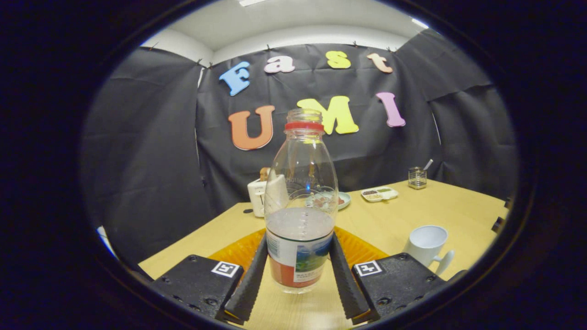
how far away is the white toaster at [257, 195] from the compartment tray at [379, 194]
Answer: 51.9 cm
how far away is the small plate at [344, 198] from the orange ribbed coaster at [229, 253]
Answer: 58.4 cm
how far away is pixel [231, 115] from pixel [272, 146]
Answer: 39.8 cm
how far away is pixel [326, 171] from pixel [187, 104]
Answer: 118.7 cm
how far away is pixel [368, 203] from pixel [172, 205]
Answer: 101.6 cm
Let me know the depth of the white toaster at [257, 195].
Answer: 56.6 cm
